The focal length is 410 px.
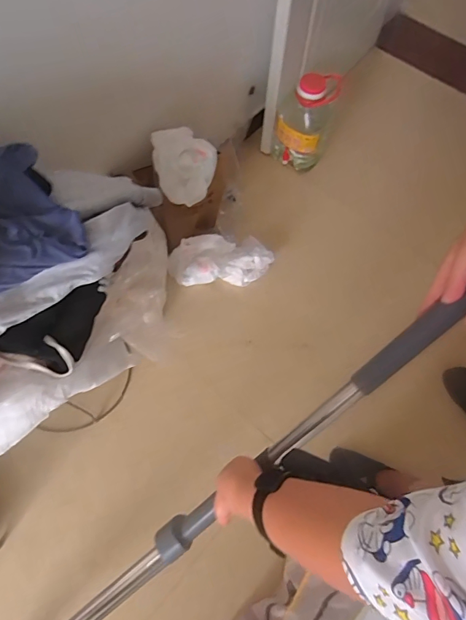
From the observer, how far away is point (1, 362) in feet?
2.244

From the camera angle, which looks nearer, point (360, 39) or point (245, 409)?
point (245, 409)

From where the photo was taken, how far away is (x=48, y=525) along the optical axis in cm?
103.0

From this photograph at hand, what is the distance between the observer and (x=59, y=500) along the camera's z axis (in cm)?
105.1

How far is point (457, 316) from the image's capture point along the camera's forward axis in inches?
17.03

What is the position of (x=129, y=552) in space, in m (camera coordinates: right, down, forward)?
(-0.259, 0.608, 1.022)

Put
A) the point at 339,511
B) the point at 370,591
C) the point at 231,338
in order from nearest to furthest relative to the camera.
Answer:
the point at 370,591 → the point at 339,511 → the point at 231,338

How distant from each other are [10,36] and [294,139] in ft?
2.916

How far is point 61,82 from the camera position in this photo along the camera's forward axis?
0.828 meters

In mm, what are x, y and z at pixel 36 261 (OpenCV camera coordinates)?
(-295, -73, 613)

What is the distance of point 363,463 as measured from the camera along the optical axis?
42.86 inches

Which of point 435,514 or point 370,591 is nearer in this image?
point 435,514

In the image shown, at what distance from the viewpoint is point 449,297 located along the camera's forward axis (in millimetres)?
425

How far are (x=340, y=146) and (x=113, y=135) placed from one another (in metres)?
0.914

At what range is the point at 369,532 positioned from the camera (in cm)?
28.3

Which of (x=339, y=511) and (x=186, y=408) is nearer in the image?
(x=339, y=511)

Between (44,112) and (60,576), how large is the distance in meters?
1.072

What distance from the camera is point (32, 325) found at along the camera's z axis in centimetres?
66.3

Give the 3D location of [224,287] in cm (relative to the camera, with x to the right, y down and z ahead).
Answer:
(-2.8, -7.1, 129.3)

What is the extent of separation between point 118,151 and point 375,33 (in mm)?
1286

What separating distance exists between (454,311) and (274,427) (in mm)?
805

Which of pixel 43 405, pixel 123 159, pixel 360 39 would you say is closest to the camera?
pixel 43 405

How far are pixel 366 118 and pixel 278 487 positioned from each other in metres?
1.604
